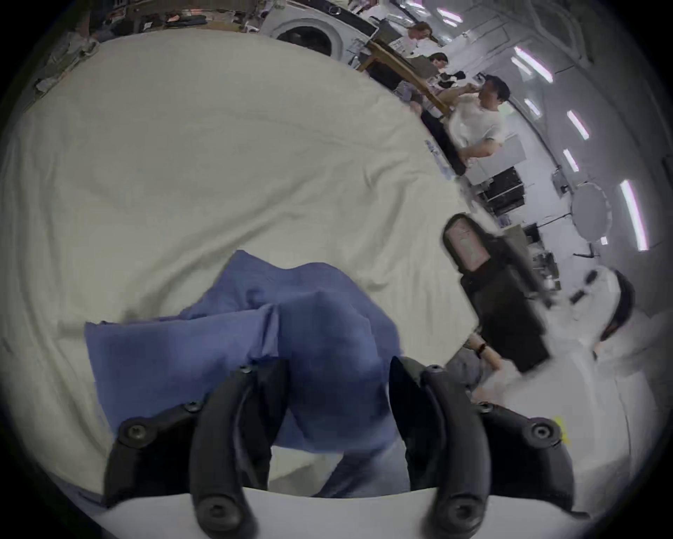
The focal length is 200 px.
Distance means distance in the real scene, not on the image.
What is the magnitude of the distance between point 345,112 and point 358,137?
8.2 centimetres

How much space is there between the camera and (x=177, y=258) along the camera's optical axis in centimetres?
12.7

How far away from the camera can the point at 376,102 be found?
49.0 centimetres

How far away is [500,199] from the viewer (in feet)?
13.985

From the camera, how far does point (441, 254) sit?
394 millimetres

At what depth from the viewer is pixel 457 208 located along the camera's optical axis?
1.958 ft

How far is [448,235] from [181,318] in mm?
205

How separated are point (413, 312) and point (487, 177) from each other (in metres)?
5.425

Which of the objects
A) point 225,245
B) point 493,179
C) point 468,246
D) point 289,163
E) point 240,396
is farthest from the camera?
point 493,179

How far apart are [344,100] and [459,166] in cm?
112.7

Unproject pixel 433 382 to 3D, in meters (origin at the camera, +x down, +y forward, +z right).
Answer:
(0.048, 0.070, 0.041)

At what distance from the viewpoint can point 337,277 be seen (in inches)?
7.98

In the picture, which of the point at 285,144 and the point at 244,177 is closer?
the point at 244,177

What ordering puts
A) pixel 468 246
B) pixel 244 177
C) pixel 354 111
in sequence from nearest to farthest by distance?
pixel 468 246, pixel 244 177, pixel 354 111

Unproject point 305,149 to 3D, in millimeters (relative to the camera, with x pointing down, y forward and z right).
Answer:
(-165, 240, -43)

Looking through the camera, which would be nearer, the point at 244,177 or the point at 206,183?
the point at 206,183

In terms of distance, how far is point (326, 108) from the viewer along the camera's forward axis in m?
0.306

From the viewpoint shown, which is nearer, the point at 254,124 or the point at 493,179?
the point at 254,124

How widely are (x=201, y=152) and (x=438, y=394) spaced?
26.8 cm

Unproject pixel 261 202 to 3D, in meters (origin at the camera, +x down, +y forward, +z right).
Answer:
(-0.068, 0.184, -0.075)

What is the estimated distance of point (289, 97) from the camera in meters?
0.258

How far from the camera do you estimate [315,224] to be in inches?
8.52

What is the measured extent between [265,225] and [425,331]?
0.929 feet
